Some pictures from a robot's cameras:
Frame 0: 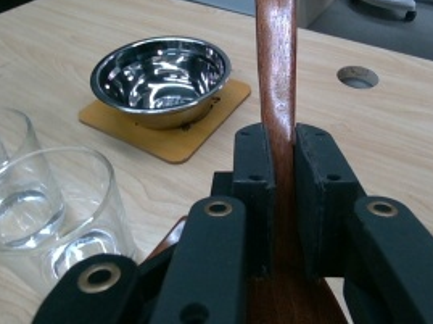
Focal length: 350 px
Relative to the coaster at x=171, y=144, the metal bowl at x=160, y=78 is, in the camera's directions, 1 inch left, 3 inches up and 2 inches forward.
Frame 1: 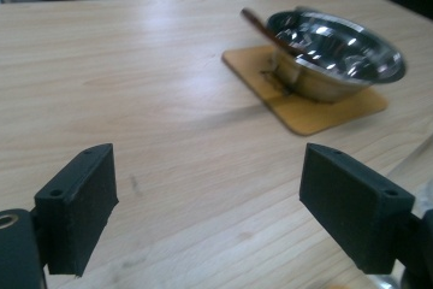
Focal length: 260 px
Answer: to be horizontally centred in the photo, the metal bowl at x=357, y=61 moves left.
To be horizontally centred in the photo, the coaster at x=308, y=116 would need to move left.
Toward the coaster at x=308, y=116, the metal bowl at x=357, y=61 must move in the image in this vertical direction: down.
